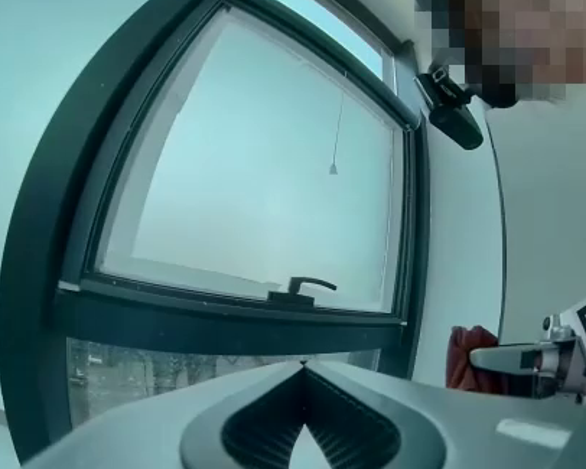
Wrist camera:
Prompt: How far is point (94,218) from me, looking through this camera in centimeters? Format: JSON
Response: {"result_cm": 27.4}

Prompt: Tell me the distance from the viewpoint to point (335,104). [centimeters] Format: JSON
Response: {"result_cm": 67.8}

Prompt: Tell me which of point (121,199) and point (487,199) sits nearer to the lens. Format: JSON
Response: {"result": "point (121,199)"}

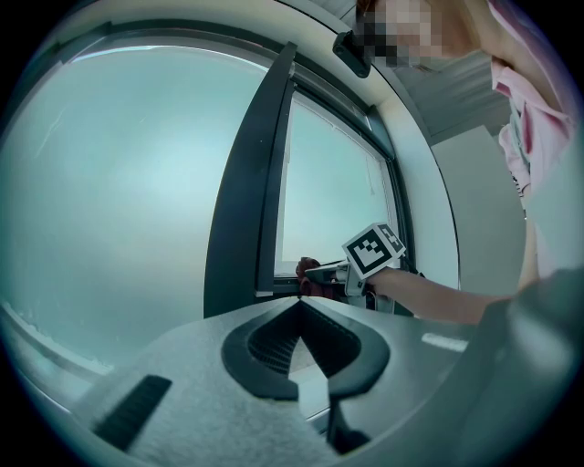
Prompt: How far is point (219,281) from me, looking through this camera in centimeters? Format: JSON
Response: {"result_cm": 18.1}

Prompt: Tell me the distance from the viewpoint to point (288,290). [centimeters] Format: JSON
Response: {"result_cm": 26.9}

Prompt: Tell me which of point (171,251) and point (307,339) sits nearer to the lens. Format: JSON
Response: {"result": "point (307,339)"}

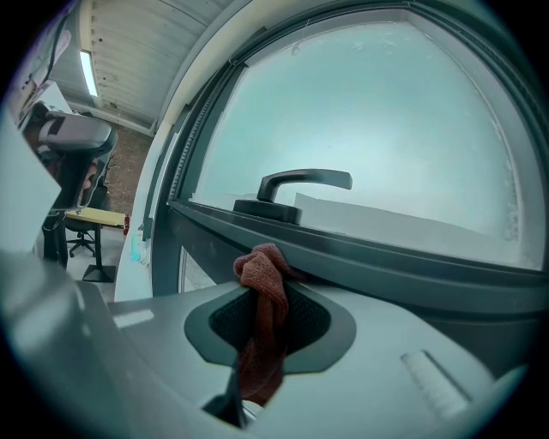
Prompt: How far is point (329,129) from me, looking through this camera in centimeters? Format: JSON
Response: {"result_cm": 17.2}

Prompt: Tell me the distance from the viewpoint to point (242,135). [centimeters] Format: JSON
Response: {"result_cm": 31.4}

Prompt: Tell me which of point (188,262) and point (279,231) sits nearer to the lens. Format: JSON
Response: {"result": "point (279,231)"}

